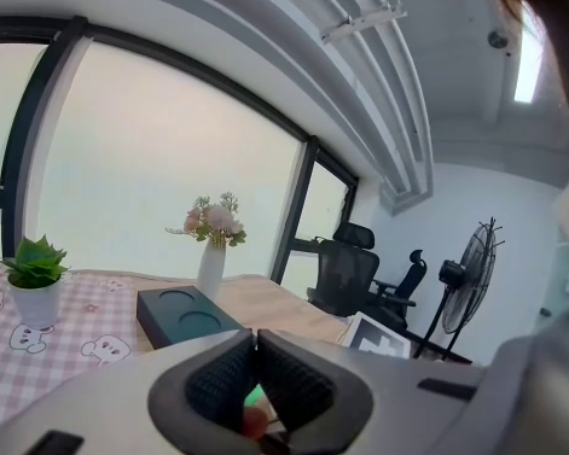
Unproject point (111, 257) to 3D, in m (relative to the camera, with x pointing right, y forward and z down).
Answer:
(-0.883, 0.681, 0.147)

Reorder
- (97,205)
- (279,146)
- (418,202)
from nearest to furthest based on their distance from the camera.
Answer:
(97,205), (279,146), (418,202)

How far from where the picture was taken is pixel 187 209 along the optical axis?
94.0cm

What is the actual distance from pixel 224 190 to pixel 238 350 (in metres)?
1.100

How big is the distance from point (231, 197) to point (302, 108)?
940mm

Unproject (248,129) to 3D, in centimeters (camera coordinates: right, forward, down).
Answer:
(-22.2, 111.3, -65.0)

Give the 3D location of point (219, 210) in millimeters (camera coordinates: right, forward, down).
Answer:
(-165, 443, -45)

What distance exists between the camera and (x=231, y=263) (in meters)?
1.213

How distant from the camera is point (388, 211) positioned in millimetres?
2505

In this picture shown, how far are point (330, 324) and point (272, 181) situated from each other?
1.032 m

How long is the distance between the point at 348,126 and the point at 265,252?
3.898 ft

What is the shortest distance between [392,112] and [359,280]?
1282mm

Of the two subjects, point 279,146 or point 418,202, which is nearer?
point 279,146

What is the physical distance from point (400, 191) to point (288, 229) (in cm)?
216.4

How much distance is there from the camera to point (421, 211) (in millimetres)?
2400

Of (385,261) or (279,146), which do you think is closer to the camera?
(279,146)

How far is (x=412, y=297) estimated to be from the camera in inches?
84.68

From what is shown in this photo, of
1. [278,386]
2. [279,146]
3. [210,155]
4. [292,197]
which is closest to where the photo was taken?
[278,386]

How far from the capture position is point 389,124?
129.0 centimetres

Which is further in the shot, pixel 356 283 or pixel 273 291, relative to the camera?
pixel 356 283

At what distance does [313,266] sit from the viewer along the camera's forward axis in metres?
1.820

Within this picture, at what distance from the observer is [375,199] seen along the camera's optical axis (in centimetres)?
197.6

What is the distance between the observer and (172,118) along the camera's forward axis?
780 mm
